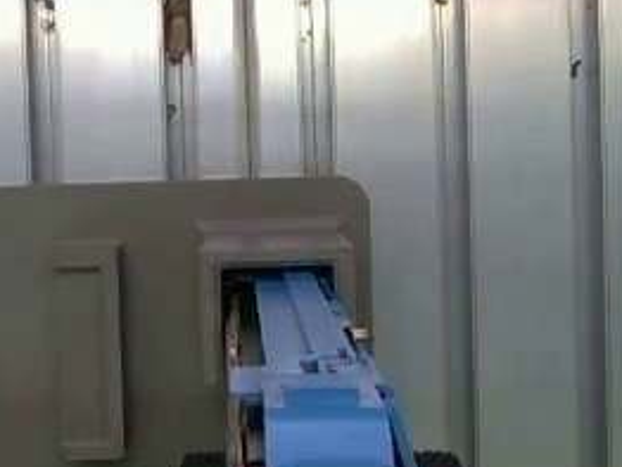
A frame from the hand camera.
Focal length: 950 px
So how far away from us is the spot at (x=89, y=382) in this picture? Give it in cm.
about 26.5 cm
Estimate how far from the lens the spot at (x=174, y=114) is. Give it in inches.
about 10.8 in
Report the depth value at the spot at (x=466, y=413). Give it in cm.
about 29.2 cm
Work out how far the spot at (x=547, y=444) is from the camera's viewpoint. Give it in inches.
about 11.6 in
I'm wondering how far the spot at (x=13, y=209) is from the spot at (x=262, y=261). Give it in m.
about 0.081 m
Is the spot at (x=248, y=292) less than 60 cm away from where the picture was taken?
yes
